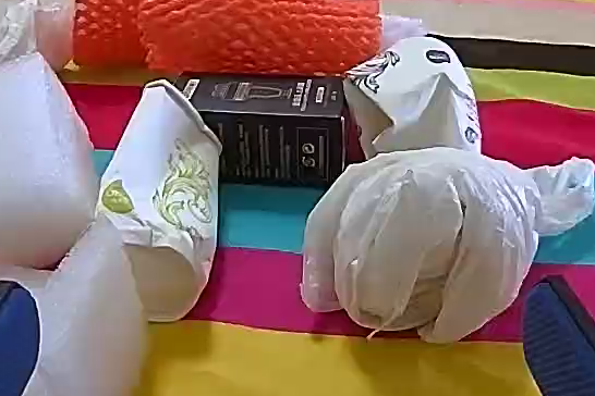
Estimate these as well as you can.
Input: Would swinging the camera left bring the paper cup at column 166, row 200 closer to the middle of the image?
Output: Yes.
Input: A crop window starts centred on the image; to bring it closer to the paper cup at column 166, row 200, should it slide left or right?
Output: Left.
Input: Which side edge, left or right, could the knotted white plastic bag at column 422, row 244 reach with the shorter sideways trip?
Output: Right.
